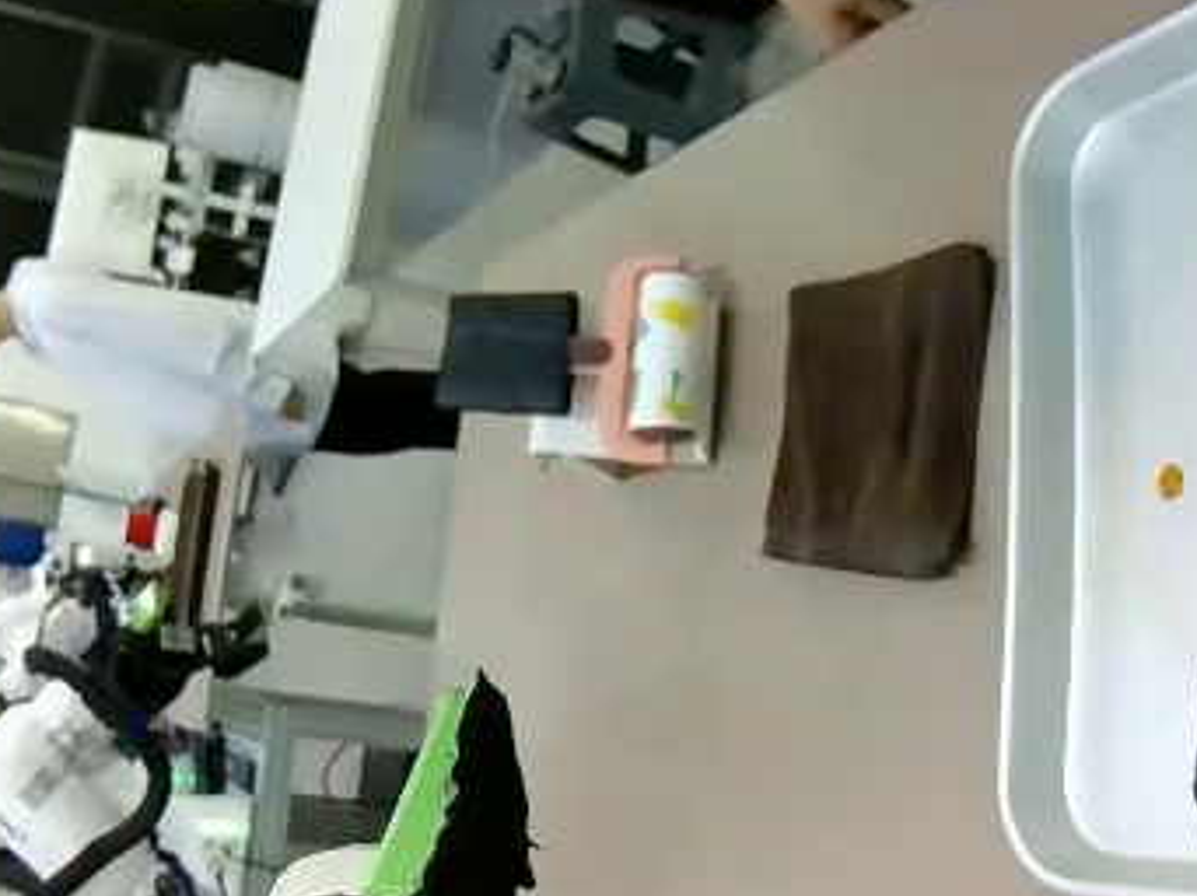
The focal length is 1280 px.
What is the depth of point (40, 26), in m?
5.569
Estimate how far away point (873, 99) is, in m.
0.719
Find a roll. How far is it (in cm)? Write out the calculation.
Position in the image: (673, 334)
Endpoints: (667, 443), (678, 272)
Span in the image = √((678 − 667)² + (443 − 272)²) = 171 px
Actual span ≈ 10.6 cm
Distance from the camera = focal length × actual span / span in the image = 1280 × 10.6 / 171 = 79.3 cm
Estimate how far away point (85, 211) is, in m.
4.668
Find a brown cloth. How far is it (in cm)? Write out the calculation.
Position in the image: (883, 344)
Endpoints: (862, 573), (894, 267)
Span in the image = √((894 − 862)² + (573 − 267)²) = 308 px
Actual span ≈ 15.9 cm
Distance from the camera = focal length × actual span / span in the image = 1280 × 15.9 / 308 = 66.1 cm
